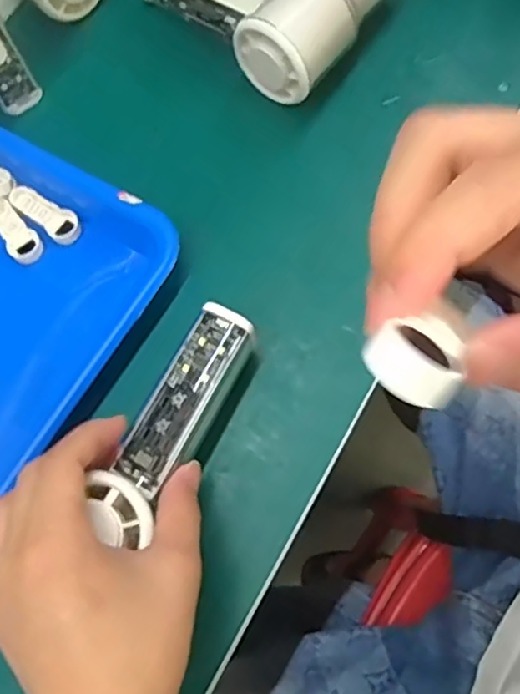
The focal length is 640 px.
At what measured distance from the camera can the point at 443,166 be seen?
16.1cm

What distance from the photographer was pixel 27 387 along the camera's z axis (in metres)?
0.369

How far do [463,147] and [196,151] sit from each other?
0.278 metres

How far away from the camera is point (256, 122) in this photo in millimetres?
409

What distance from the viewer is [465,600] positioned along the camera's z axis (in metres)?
0.474

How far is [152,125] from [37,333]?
158 mm

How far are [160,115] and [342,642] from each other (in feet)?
1.402

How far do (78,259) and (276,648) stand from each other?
13.88 inches

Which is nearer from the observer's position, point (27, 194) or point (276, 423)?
point (276, 423)

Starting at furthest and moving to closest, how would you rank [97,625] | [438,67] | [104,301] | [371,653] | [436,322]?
[371,653] → [438,67] → [104,301] → [97,625] → [436,322]

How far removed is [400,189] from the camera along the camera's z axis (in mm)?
163

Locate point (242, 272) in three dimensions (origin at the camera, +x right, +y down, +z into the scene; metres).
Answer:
(-0.011, -0.046, 0.392)

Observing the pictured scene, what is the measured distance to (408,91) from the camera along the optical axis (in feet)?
1.354

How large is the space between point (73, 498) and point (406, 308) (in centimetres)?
17.0

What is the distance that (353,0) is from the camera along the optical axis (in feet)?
1.251

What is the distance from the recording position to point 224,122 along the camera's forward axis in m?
0.412

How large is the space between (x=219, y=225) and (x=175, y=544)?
204 mm

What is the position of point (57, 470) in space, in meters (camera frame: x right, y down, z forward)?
(-0.084, 0.051, 0.266)

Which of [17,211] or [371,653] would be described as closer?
[17,211]

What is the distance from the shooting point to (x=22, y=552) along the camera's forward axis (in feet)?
0.809

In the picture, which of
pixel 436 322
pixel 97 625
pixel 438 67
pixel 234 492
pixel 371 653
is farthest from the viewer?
pixel 371 653

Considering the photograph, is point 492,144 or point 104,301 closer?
point 492,144

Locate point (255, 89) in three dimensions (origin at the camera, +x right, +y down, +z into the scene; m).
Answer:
(-0.003, -0.167, 0.412)
